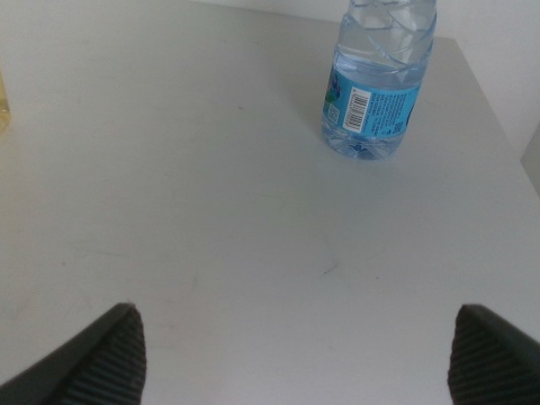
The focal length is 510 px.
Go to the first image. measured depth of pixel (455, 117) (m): 0.460
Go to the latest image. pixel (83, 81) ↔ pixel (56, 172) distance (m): 0.120
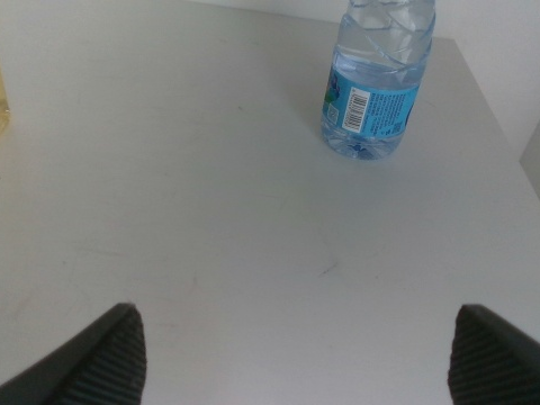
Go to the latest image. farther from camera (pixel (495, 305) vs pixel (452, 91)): pixel (452, 91)
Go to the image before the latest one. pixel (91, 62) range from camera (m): 0.448
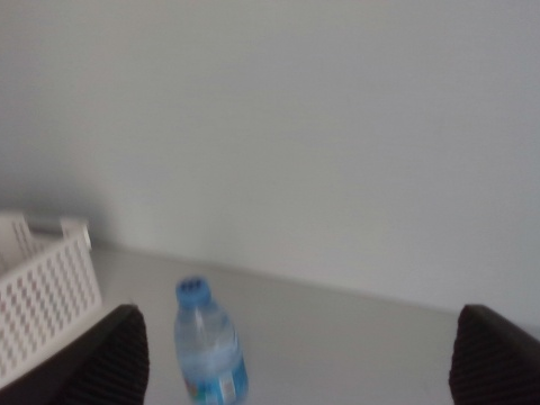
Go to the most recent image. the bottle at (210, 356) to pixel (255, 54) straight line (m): 0.328
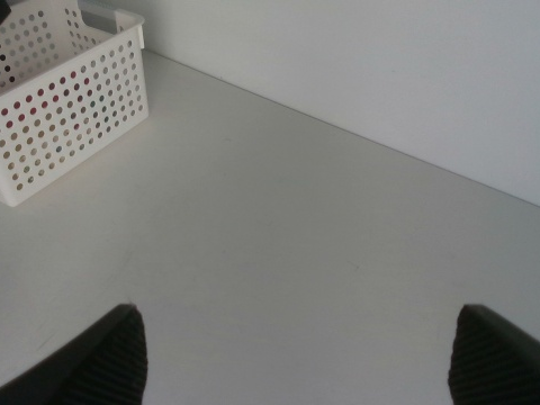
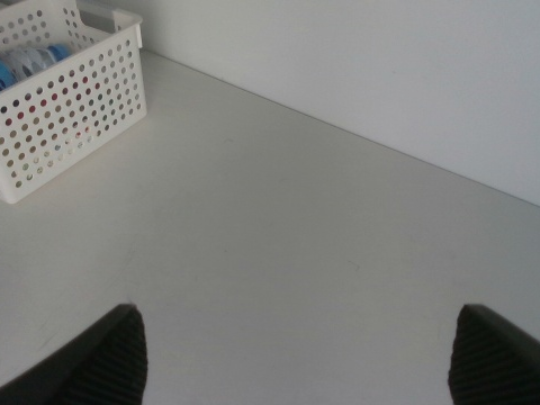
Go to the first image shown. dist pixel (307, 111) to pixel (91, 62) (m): 0.194
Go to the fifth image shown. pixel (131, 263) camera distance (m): 0.557
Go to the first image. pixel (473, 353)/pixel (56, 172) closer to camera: pixel (473, 353)
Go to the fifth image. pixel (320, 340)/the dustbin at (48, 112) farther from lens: dustbin at (48, 112)
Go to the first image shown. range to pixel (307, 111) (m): 0.434
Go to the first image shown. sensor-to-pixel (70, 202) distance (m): 0.318
